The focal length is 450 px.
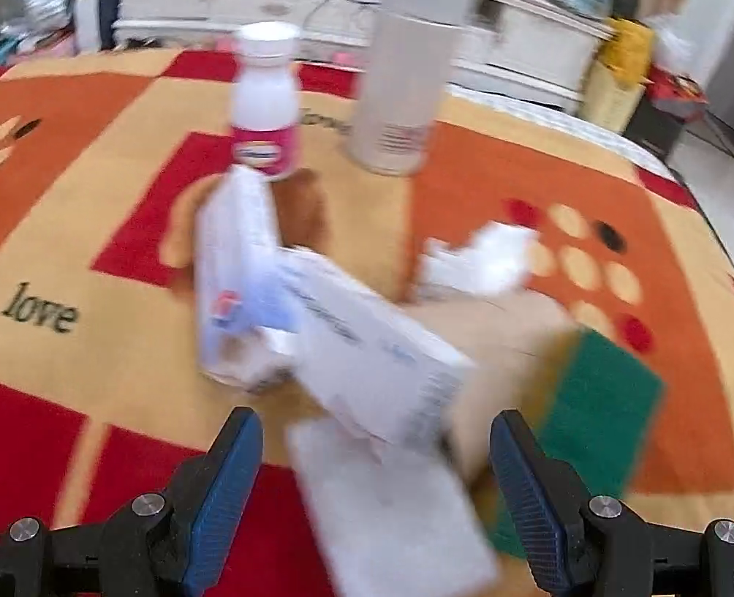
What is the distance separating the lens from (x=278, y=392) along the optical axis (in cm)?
20.5

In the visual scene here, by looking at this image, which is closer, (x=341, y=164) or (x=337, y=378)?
(x=337, y=378)

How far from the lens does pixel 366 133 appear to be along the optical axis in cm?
31.3

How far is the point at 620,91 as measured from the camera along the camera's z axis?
1438mm

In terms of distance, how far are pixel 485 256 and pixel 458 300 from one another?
61 mm

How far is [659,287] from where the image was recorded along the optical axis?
0.305m

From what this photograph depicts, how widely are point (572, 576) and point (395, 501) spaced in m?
0.094

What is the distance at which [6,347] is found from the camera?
187 millimetres

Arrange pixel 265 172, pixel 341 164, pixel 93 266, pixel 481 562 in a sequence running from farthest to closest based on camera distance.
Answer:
pixel 341 164, pixel 265 172, pixel 93 266, pixel 481 562

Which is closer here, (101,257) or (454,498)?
(454,498)

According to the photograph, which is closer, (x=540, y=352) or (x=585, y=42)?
(x=540, y=352)

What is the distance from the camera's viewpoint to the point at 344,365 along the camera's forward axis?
157mm

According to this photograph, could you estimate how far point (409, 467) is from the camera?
157mm

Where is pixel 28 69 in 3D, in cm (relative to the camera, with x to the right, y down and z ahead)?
(-42.3, -28.7, 38.8)

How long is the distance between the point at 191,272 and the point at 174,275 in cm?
1.0

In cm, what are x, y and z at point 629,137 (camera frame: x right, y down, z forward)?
(112.7, -70.6, 162.5)

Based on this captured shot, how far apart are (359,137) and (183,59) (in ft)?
0.863

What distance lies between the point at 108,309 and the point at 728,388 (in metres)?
0.417

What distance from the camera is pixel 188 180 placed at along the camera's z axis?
290mm

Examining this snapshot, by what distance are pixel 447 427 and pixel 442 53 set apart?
0.238m

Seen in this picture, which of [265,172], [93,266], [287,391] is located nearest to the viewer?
[287,391]

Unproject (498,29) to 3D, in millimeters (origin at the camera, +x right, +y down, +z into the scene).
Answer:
(484, -1009, 1423)

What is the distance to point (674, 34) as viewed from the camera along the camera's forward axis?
134.6 cm
